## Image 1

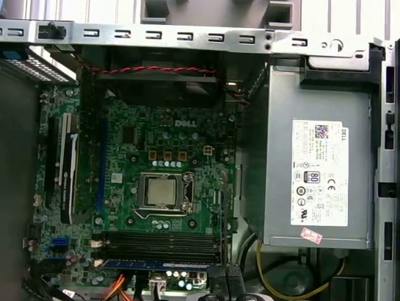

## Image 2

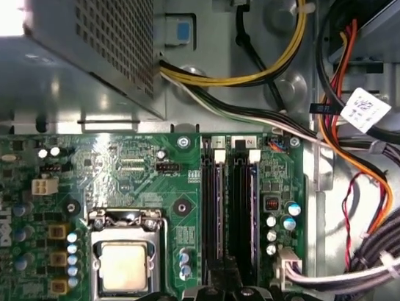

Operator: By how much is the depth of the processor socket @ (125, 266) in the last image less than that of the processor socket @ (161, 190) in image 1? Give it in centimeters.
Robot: 16.0 cm.
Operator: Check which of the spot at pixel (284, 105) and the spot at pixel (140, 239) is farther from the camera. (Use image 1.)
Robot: The spot at pixel (140, 239).
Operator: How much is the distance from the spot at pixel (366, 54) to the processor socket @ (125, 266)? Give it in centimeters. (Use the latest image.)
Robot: About 20.3 cm.
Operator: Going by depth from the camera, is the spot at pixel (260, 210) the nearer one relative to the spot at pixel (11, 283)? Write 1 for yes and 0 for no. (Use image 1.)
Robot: 1
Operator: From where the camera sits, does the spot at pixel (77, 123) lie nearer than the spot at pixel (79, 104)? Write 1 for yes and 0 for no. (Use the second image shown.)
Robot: 0
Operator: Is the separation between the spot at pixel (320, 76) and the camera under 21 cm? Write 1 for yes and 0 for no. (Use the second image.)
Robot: 1
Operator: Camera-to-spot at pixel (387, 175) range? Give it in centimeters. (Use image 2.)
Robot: About 19.5 cm.
